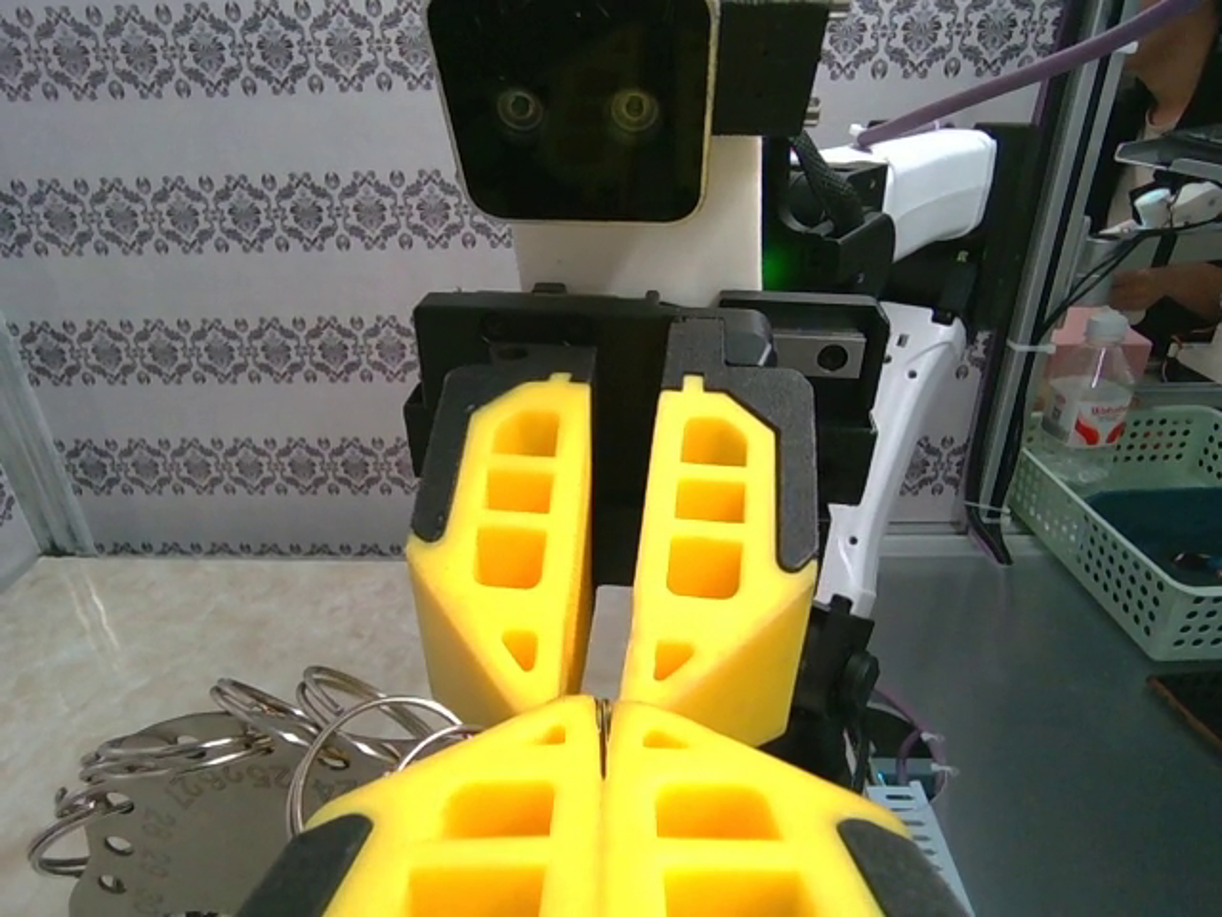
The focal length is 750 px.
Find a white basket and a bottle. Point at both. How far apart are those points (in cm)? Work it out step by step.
White basket: pixel (1173, 444), depth ~ 85.7 cm
Bottle: pixel (1093, 386), depth ~ 71.0 cm
Difference across the image ~ 19.8 cm
Depth difference = 85.7 - 71.0 = 14.7 cm
Distance = sqrt(difference across the image**2 + depth difference**2) = sqrt(19.8**2 + 14.7**2) = 24.7 cm
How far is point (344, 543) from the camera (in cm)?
86.1
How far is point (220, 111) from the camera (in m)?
0.656
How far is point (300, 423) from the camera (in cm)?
79.6
